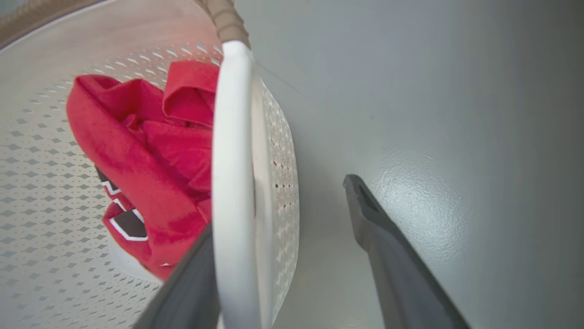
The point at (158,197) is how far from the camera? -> 15.8 cm
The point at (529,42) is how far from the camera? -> 17.7 cm
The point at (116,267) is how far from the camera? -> 23.3 cm
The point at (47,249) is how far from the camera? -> 20.8 cm
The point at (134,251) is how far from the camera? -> 18.2 cm
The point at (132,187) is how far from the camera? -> 15.9 cm
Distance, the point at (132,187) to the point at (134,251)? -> 6.2 cm
